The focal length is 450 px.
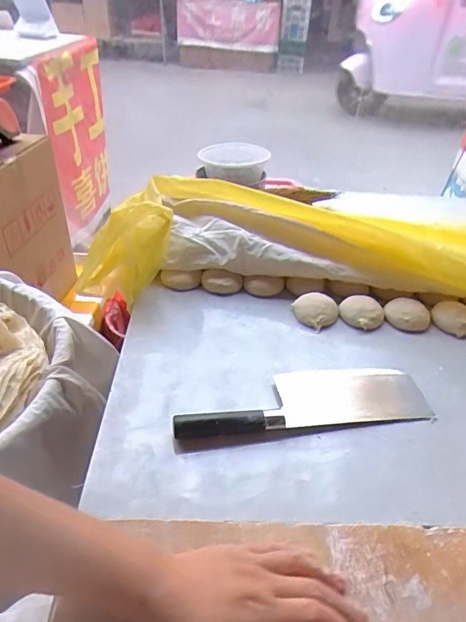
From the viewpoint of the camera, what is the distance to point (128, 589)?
306mm

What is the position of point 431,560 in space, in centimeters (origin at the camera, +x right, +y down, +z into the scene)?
(16.8, 21.2, 38.1)

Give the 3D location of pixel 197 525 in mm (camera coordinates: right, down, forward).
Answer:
(-31, 187, 392)

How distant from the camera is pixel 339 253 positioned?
2.303 feet

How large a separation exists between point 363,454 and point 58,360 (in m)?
0.438

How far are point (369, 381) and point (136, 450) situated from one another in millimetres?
280

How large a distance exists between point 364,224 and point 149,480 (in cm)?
46.7

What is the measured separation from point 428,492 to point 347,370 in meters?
0.162

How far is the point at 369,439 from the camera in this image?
483 millimetres

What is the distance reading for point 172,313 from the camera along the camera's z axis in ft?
2.117

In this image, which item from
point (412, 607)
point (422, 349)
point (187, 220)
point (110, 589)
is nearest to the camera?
point (110, 589)

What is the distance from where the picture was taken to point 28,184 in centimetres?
94.5

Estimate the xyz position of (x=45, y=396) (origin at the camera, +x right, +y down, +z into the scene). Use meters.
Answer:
(-0.249, 0.113, 0.597)

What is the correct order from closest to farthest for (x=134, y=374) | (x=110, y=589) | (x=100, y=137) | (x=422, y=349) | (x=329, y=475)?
(x=110, y=589) < (x=329, y=475) < (x=134, y=374) < (x=422, y=349) < (x=100, y=137)

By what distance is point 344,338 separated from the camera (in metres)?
0.612

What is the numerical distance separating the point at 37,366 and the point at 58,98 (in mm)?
1134

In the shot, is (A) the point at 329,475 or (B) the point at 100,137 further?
(B) the point at 100,137

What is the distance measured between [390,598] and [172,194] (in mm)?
599

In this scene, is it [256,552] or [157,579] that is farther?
[256,552]

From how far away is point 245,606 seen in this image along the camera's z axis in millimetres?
311

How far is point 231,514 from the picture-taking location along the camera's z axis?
1.329 feet

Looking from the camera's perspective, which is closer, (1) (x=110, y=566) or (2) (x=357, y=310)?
(1) (x=110, y=566)

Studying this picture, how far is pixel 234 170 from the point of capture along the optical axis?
0.862m
